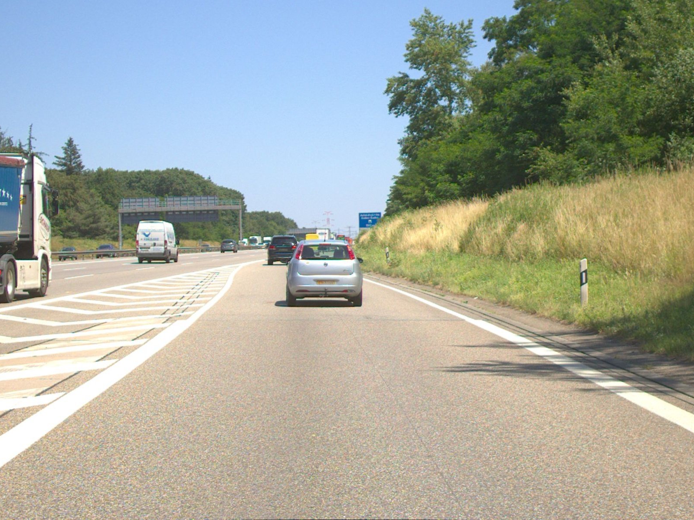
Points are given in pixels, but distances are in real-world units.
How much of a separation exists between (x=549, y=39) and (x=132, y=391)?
6325 cm

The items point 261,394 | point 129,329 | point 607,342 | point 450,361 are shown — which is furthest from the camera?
point 129,329

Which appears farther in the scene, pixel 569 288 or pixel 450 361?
pixel 569 288

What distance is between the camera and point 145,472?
9.85 meters

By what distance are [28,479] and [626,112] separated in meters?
46.8

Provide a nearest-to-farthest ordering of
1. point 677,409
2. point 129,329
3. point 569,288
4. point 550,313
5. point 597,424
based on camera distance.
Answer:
point 597,424
point 677,409
point 129,329
point 550,313
point 569,288

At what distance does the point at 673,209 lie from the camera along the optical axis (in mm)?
30504

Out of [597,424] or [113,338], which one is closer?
[597,424]

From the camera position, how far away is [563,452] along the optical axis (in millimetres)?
10689

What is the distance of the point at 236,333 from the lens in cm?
2401

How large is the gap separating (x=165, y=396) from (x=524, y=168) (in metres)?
66.1

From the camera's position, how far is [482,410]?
1341cm

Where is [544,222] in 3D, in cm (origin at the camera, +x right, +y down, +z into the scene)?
(600, -115, 4522)

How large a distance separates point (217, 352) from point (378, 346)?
2.43 metres

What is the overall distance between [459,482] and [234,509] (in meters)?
1.62

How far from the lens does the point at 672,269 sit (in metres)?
27.2

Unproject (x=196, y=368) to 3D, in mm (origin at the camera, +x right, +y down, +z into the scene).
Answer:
(-1782, 1283, 17588)

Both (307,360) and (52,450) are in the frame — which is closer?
(52,450)

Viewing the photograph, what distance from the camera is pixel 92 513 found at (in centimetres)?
830

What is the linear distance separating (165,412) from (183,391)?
189cm

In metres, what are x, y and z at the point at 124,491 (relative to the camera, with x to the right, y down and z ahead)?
(-1.37, 1.41, 9.13)

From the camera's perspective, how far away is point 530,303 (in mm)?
30013

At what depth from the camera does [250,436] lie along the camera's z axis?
38.2 ft
